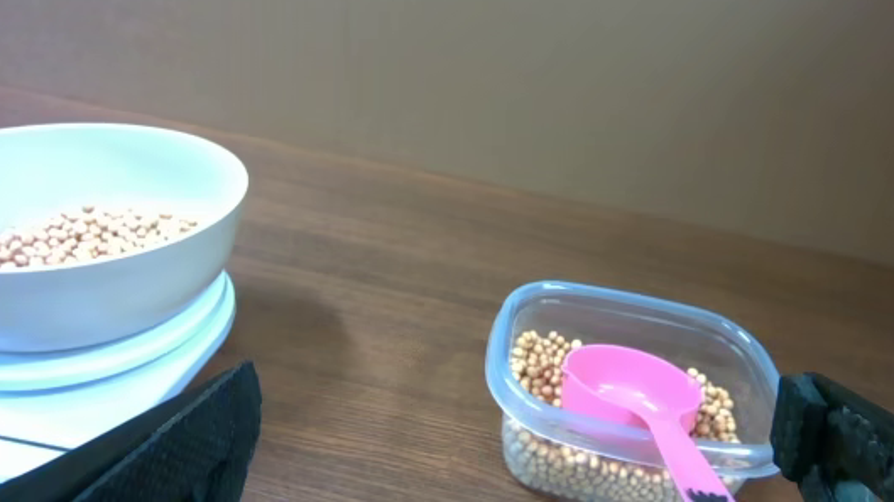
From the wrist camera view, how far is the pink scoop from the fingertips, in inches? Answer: 9.8
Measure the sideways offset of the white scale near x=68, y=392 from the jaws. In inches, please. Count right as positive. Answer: -8.7
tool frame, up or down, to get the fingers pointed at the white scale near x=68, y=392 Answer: down
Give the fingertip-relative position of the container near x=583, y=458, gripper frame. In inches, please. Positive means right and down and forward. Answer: [1.1, 6.0, 4.5]
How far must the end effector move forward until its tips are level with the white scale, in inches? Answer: 4.9
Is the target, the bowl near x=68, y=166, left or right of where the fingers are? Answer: left
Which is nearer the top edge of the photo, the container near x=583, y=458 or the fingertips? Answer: the fingertips
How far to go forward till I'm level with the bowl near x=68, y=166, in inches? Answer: 9.7
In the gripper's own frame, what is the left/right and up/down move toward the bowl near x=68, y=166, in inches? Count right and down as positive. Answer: [-11.5, 2.1]
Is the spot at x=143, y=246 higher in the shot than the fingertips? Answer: yes
